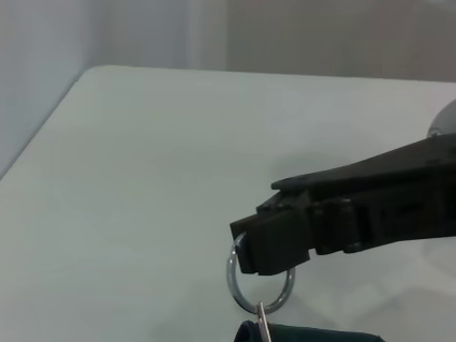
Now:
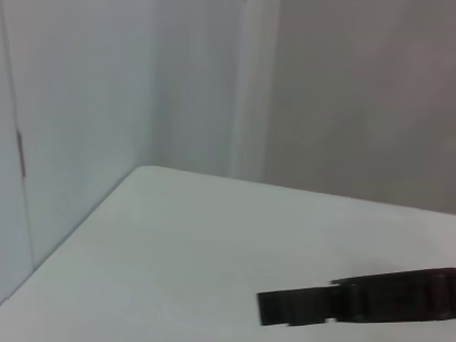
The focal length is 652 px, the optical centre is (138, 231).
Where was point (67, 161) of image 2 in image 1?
[3, 74]
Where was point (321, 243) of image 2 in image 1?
[285, 130]
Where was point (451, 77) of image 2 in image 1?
out of view
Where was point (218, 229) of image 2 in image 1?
[177, 128]
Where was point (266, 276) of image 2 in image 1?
[230, 172]
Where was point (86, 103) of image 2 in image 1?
[14, 5]
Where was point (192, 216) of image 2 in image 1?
[148, 116]
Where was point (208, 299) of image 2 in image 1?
[172, 206]
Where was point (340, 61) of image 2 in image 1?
out of view
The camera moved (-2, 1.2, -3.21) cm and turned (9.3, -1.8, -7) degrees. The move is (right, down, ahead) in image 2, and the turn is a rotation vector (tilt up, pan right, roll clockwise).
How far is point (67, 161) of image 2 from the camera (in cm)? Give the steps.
Match in image 1: (3, 74)
Lens distortion: small
Corrected for the turn = (3, 74) rotated by (-9.3, 1.8, 7) degrees = (41, 170)
Shift in x = 41 - 67 = -26 px
Pixels from centre = 41 - 138 = -97 px
Depth = (focal length * move right - pixels from centre * move ahead) / shift = (652 * (-2) - (-97) * (-3.21)) / (-26) = (-1304 - 311.37) / (-26) = -1615.37 / (-26) = 62.1 cm
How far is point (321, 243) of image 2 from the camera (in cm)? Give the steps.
Match in image 1: (285, 130)
Lens distortion: small
Corrected for the turn = (285, 130) rotated by (-9.3, 1.8, 7) degrees = (310, 256)
Shift in y = 256 - 243 = 13 px
Pixels from centre = 256 - 231 = 25 px
Depth = (focal length * move down - pixels from centre * move ahead) / shift = (652 * 1.2 - 25 * (-3.21)) / 13 = (782.4 - (-80.25)) / 13 = 862.65 / 13 = 66.4 cm
